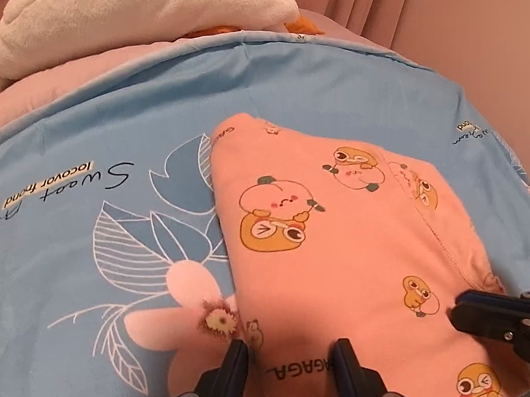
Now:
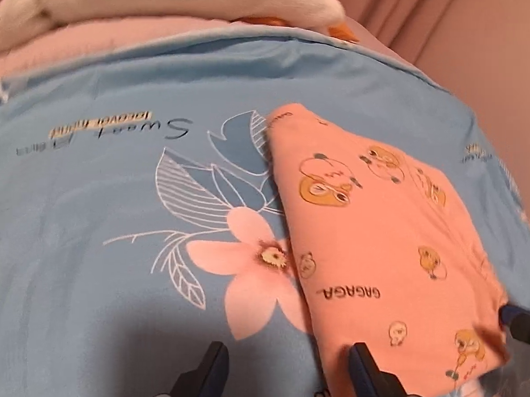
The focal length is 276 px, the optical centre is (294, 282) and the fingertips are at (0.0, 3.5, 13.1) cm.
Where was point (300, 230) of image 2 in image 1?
[243, 288]
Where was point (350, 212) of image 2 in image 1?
[306, 252]
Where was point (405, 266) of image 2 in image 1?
[382, 311]
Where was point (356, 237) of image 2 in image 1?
[312, 285]
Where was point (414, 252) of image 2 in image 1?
[395, 288]
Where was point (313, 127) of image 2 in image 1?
[260, 140]
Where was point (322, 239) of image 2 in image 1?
[270, 299]
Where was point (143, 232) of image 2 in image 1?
[83, 309]
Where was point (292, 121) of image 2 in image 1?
[233, 138]
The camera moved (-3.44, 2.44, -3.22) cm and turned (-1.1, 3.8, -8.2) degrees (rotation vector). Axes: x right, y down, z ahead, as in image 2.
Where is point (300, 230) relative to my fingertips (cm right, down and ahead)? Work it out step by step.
Match in image 1: (243, 288)
Lens distortion: small
Without the rotation = (243, 288) rotated by (1.1, -3.8, 8.2) degrees = (224, 274)
Parallax in x = 224 - 300 = -76 px
Pixels from centre = 224 - 294 = -70 px
Depth = (focal length * move right - pixels from centre * move ahead) / parallax = (276 * (-3.44) - (-70) * (-3.22)) / (-76) = (-949.44 - 225.4) / (-76) = -1174.84 / (-76) = 15.5 cm
Right of the camera = (x - centre x) * depth / focal length = (300 - 294) * 15.5 / 276 = 0.3 cm
Down from the camera = (y - centre y) * depth / focal length = (230 - 282) * 15.5 / 276 = -2.9 cm
From the fingertips = (right, down, depth) - fingertips = (0.3, -2.9, 15.5) - (0.0, 3.5, 13.1) = (0.3, -6.4, 2.4) cm
Between the fingers? no
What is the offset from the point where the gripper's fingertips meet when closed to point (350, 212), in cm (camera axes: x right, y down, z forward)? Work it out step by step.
Match in image 1: (306, 252)
Lens distortion: small
Without the rotation = (306, 252) rotated by (1.1, -3.8, 8.2) degrees = (292, 247)
Parallax in x = 292 - 350 = -58 px
Pixels from centre = 292 - 294 = -2 px
Depth = (focal length * move right - pixels from centre * move ahead) / parallax = (276 * (-3.44) - (-2) * (-3.22)) / (-58) = (-949.44 - 6.44) / (-58) = -955.88 / (-58) = 16.5 cm
Right of the camera: about 3.5 cm
Down from the camera: about -4.3 cm
From the fingertips = (right, down, depth) - fingertips = (3.5, -4.3, 16.5) - (0.0, 3.5, 13.1) = (3.5, -7.8, 3.4) cm
Between the fingers? no
